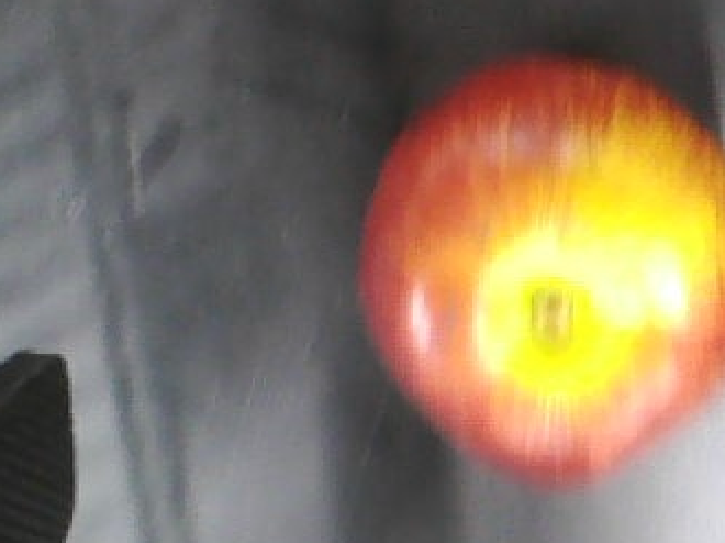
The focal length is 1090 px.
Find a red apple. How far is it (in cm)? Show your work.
Location: (559, 280)
Opposite edges: (401, 384), (714, 140)
Apparent size = √((714 - 401)² + (384 - 140)²) = 397 px
Real size ≈ 7.0 cm
Distance = focal length × real size / apparent size = 1090 × 7.0 / 397 = 19.2 cm
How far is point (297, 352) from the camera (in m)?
0.281
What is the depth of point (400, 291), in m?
0.188
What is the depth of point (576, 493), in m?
0.269
